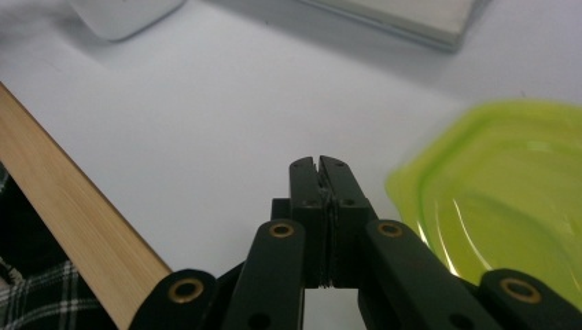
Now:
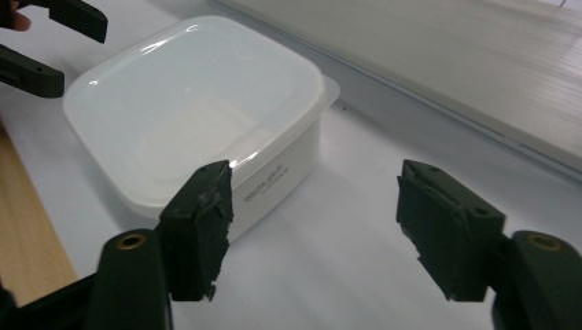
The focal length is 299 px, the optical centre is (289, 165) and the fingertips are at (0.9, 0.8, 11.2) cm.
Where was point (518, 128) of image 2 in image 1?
[395, 14]
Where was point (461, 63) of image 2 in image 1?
out of view
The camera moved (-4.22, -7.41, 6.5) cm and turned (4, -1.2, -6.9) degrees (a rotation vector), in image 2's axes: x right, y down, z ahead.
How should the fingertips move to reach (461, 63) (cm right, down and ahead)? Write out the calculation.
In image 1: out of view, so can't triangulate
Depth ~ 21.7 cm
Right of the camera ~ 12.6 cm
Down from the camera ~ -7.5 cm
Offset = (right, down, depth) - fingertips = (12.6, -7.5, 21.7) - (0.9, 0.8, 11.2) = (11.7, -8.3, 10.5) cm
Would the fingertips close on that exact spot? no
